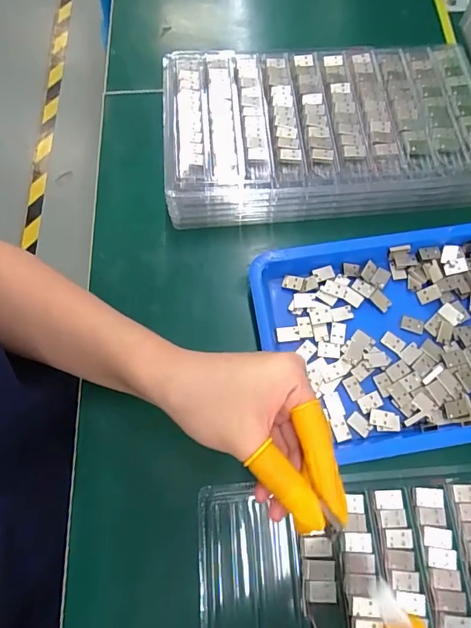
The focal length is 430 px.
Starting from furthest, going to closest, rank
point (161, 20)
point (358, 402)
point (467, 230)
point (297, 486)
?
1. point (161, 20)
2. point (467, 230)
3. point (358, 402)
4. point (297, 486)

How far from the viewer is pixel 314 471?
9.19 inches

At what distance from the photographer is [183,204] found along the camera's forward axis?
374 mm

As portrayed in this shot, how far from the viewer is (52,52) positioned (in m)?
1.594

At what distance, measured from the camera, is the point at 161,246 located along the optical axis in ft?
1.302

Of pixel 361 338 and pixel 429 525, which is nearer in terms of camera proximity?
pixel 429 525

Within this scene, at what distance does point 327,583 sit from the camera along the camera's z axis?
0.292m

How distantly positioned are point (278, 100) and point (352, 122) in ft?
0.233

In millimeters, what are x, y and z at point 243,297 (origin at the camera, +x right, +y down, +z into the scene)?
(8, -15, 383)

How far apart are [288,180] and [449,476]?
0.263 m

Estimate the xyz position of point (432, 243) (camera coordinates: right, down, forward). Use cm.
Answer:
(17.0, -6.1, 36.6)

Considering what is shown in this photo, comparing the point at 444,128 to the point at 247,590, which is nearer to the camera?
the point at 247,590

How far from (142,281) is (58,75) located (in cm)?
155.6

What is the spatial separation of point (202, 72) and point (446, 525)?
429 mm

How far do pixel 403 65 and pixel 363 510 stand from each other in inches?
15.70

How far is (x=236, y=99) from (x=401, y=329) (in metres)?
0.255

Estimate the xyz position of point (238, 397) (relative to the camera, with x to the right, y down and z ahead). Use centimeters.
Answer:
(0.2, 4.4, 23.1)

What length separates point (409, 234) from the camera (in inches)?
14.31

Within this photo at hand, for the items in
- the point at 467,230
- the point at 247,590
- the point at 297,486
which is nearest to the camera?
the point at 297,486

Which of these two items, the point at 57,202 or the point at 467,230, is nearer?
the point at 467,230

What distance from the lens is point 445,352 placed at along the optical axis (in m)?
0.342

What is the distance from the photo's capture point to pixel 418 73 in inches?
16.01

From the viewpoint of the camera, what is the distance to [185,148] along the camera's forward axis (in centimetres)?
37.0
